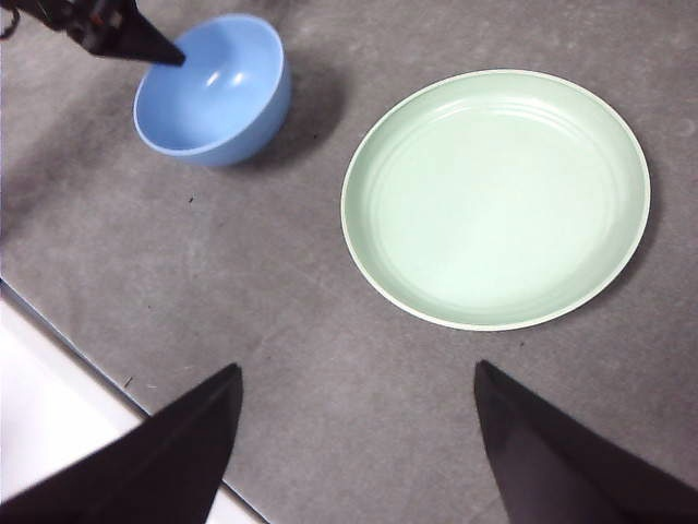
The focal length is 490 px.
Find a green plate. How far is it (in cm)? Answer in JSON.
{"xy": [496, 197], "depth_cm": 35.0}
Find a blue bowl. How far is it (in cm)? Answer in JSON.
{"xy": [213, 92], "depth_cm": 46.1}
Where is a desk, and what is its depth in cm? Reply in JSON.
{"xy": [274, 284], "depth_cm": 37.6}
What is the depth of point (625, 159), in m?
0.32
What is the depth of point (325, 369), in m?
0.34
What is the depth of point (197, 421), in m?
0.10
